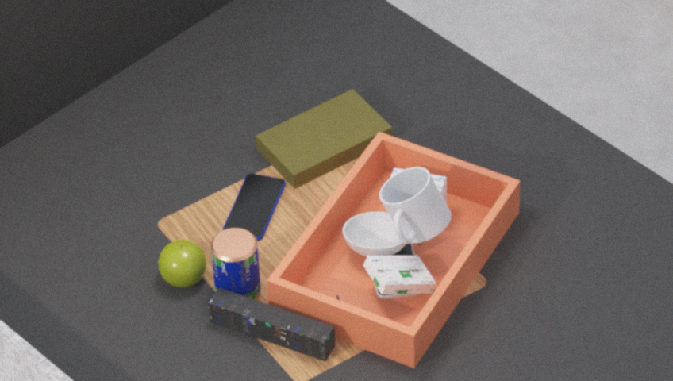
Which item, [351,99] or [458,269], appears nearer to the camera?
[458,269]

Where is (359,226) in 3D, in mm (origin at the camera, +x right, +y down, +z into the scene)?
(38, 59, 3981)

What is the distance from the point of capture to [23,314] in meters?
3.906

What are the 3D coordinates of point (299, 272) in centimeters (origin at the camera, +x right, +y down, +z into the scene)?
(-5.9, 13.2, 391.6)

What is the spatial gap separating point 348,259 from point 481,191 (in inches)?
9.98

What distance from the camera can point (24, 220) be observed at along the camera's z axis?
13.310 ft

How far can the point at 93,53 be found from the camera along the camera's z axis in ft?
13.882

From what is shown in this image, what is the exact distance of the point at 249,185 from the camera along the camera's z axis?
408.6 cm

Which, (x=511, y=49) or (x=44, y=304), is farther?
(x=511, y=49)

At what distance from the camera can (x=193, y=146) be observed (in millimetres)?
4170

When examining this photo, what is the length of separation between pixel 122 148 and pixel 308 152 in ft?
1.070

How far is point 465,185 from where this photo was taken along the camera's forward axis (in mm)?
4031

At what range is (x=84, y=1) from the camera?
414.5 cm

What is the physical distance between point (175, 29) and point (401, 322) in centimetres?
80.6

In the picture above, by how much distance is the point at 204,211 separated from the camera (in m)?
4.058

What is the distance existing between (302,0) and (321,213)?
62.6cm

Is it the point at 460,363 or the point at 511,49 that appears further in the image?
the point at 511,49
